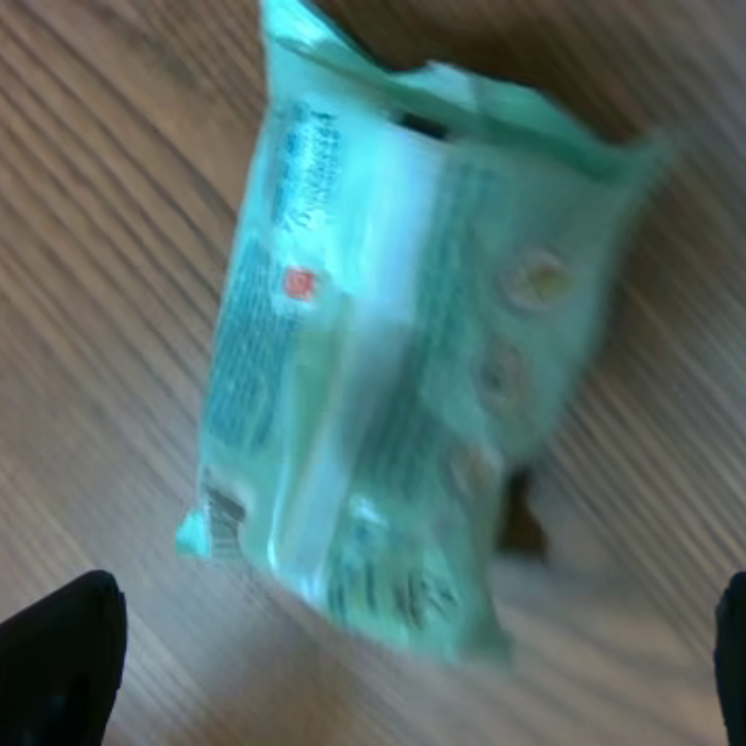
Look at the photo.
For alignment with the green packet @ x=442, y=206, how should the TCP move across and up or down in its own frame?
Right by 0.5 cm; up by 4.9 cm
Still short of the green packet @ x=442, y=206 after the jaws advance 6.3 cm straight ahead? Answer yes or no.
No
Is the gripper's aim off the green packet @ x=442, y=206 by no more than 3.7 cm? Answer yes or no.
No
